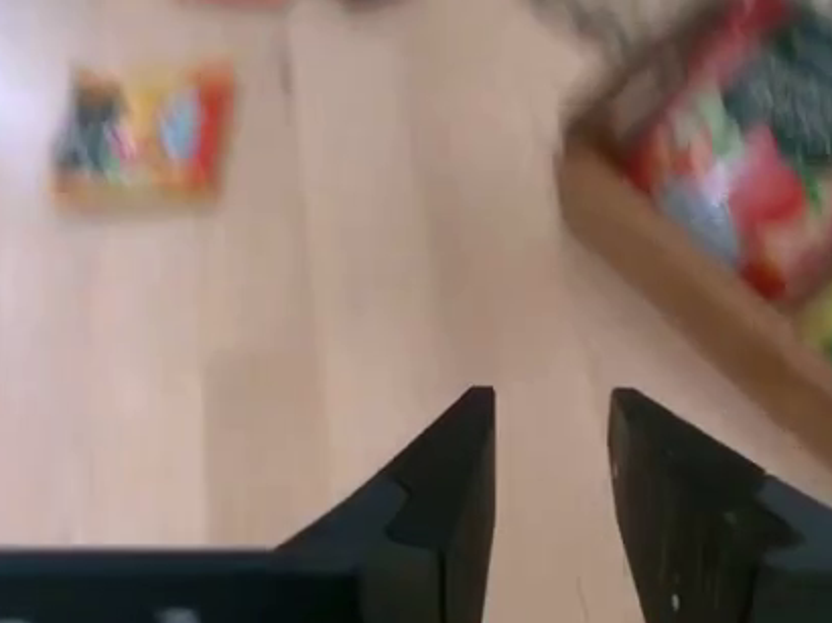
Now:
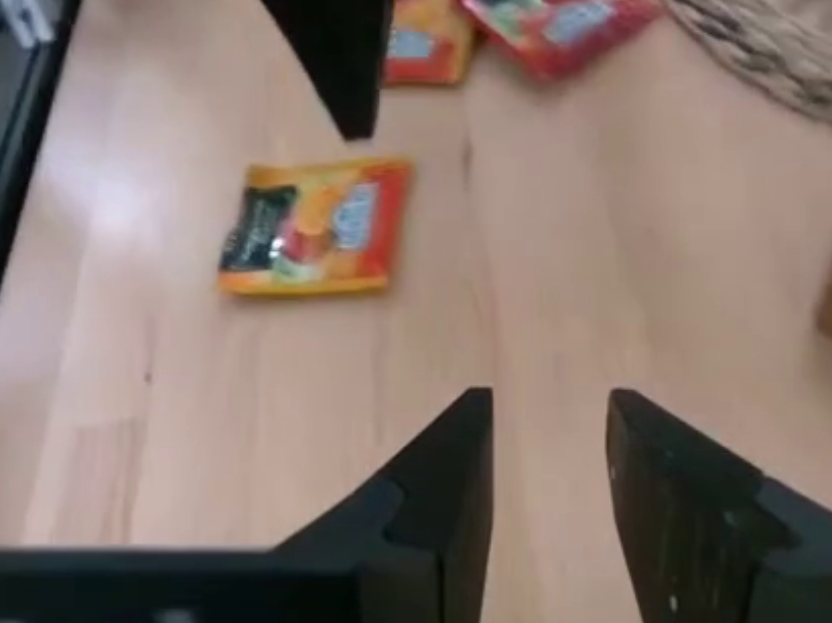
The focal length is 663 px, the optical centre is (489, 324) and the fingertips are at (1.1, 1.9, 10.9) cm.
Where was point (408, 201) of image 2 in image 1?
[231, 112]
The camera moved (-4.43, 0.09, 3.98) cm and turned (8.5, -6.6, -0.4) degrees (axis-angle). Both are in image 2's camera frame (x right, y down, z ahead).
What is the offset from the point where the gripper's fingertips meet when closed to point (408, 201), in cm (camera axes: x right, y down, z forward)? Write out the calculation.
Same point in image 1: (231, 112)
Lens distortion: small
With the camera's turn undone = (231, 112) rotated by (-8.5, 6.6, 0.4) degrees = (324, 220)
Parallax in x = 324 − 408 = -84 px
Pixels from centre = 324 − 489 = -165 px
Depth = (focal length × move right − pixels from centre × move ahead) / parallax = (663 × (-4.43) − (-165) × 3.98) / (-84) = (-2937.09 − (-656.7)) / (-84) = -2280.39 / (-84) = 27.1 cm
Right of the camera = (x − centre x) × depth / focal length = (408 − 489) × 27.1 / 663 = -3.3 cm
Down from the camera = (y − centre y) × depth / focal length = (201 − 324) × 27.1 / 663 = -5.0 cm
Offset = (right, down, depth) − fingertips = (-3.3, -5.0, 27.1) − (1.1, 1.9, 10.9) = (-4.4, -6.9, 16.2) cm
Would the fingertips close on that exact spot? no
